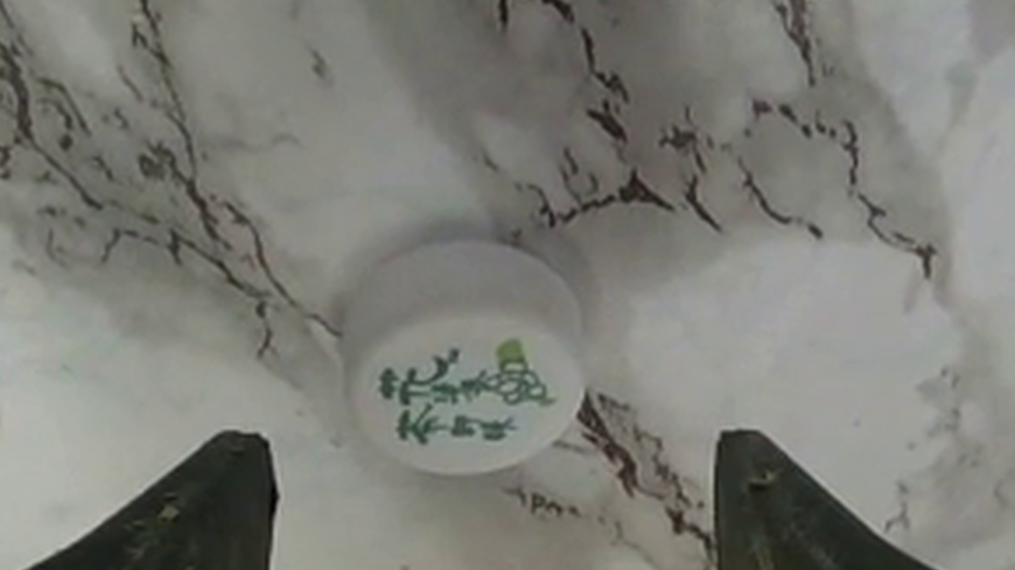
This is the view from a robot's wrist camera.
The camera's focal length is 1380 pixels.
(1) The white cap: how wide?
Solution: I'd say 28 mm.
